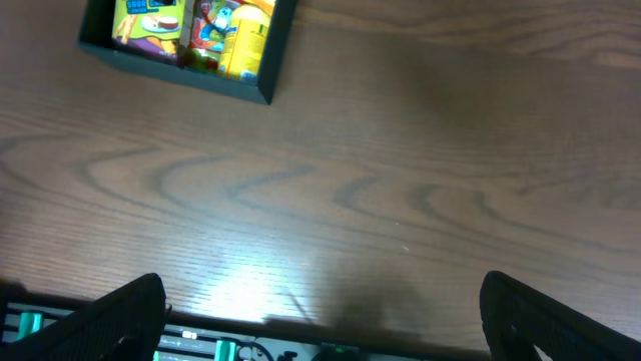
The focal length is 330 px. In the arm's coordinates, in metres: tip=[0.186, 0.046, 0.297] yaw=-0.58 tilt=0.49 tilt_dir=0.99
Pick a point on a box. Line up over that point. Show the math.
Box: pixel (132, 60)
Going straight down, the gripper lands at: (318, 222)
Offset right in the picture ≈ -0.207 m
Offset up in the picture ≈ 0.179 m
Picture right, in the arm's axes = (cos(yaw), sin(yaw)) = (cos(-0.58), sin(-0.58)) = (0.836, -0.548)
Picture up, in the arm's axes = (-sin(yaw), cos(yaw)) = (0.548, 0.836)
Move = offset right × picture right + offset up × picture up = -0.207 × (0.836, -0.548) + 0.179 × (0.548, 0.836) = (-0.075, 0.263) m
Goal = tip + move = (0.186, 0.046) + (-0.075, 0.263) = (0.111, 0.309) m
Length of the move = √((-0.075)² + 0.263²) = 0.273 m
Lined up to begin with (within 0.02 m)? 0.273 ≥ 0.02, so no
